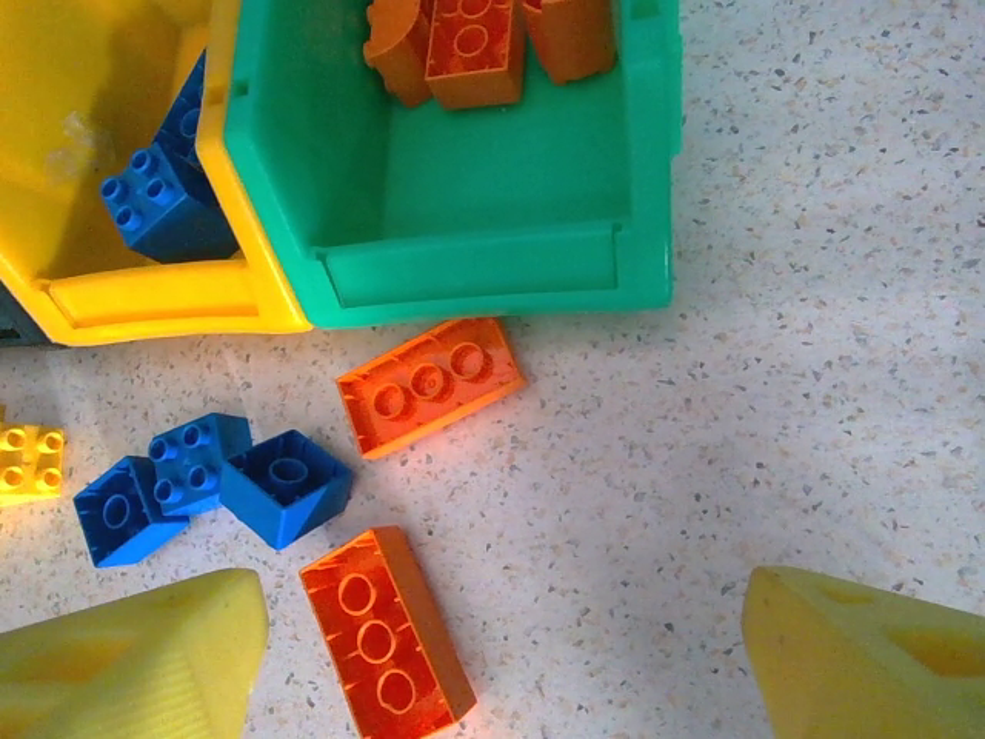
- In a left-to-right scan of the image, is the yellow bin at 94,76 met before or after the midpoint?
- Before
- In a list sorted by increasing x-coordinate, would an object exactly at the image centre come before or after the yellow bin at 94,76?
- After
